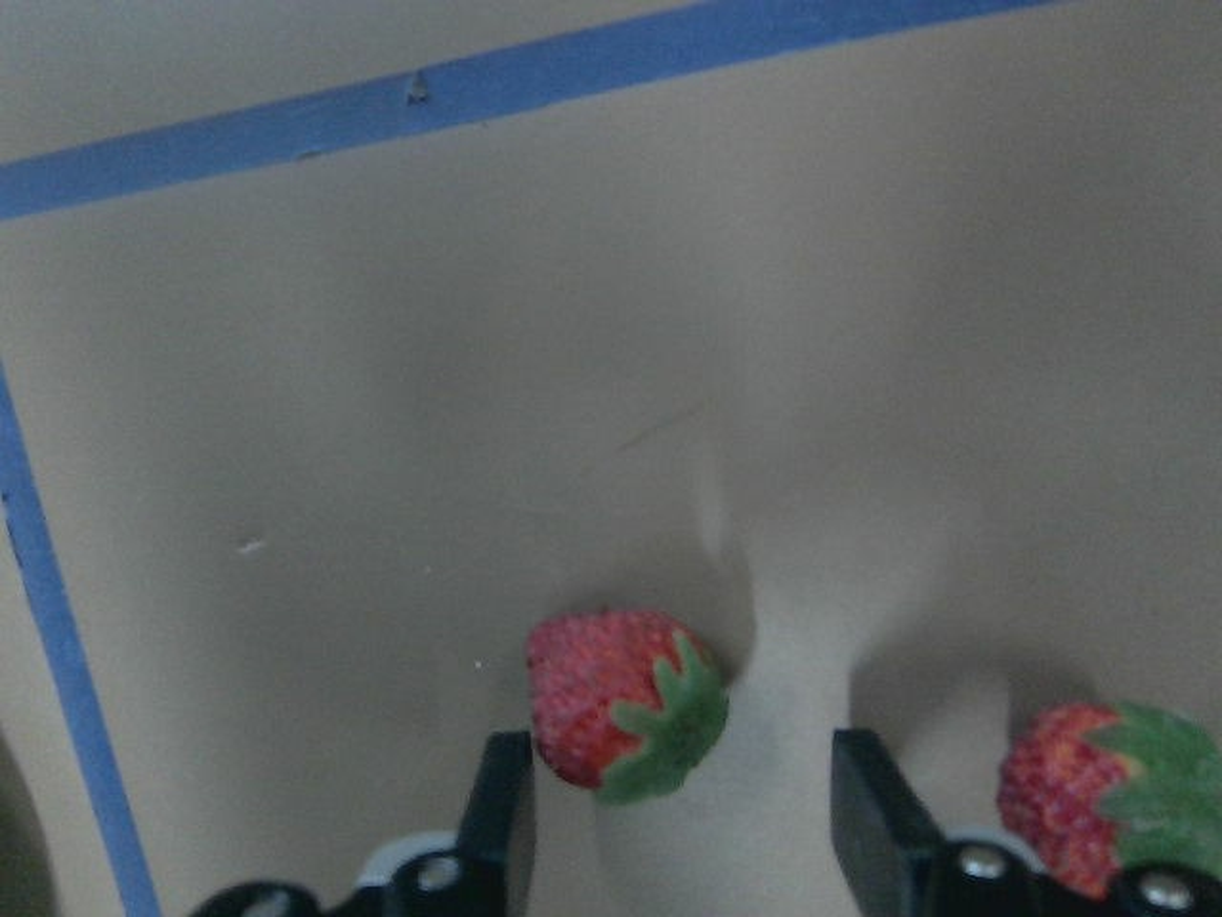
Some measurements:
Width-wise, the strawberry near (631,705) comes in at thirty-one millimetres.
